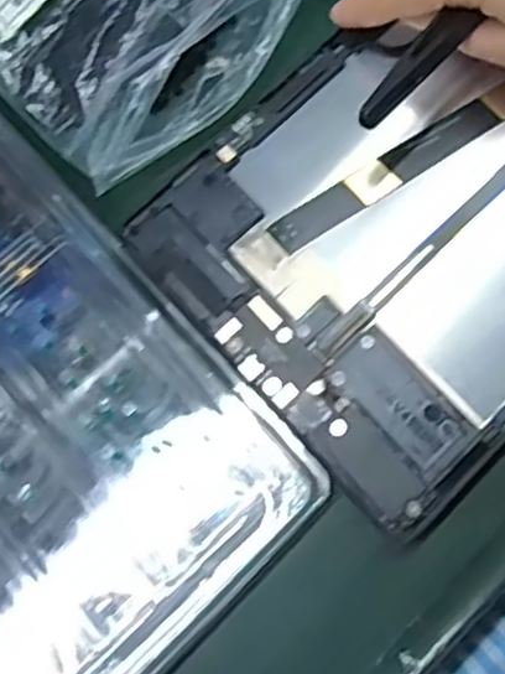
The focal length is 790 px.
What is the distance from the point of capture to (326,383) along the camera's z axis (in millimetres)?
276

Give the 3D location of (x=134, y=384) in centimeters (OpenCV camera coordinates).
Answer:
(-4.0, 1.5, 28.5)

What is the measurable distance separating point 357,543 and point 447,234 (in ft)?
0.382

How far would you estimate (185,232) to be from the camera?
0.292 meters

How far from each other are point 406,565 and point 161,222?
0.152m

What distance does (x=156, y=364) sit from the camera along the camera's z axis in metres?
0.288

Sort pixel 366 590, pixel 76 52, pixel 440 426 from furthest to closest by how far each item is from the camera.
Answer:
pixel 76 52 → pixel 366 590 → pixel 440 426

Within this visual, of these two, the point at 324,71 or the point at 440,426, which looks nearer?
the point at 440,426

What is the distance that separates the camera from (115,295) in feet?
0.973

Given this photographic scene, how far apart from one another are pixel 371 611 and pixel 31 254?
6.99 inches

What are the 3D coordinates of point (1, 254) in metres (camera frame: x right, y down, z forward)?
(-0.092, -0.032, 0.301)

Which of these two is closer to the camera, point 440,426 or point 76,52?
point 440,426

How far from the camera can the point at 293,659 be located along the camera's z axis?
0.295 meters

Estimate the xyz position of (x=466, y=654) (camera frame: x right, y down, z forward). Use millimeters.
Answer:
(118, 170, 448)

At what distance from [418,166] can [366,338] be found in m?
0.068

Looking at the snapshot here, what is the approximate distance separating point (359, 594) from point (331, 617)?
0.042ft

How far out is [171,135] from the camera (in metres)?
0.318

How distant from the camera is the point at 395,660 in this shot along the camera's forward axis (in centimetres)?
28.7

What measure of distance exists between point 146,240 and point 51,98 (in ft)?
0.280

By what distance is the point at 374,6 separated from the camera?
266 millimetres

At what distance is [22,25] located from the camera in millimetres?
327

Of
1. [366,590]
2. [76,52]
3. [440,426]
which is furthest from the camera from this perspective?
[76,52]
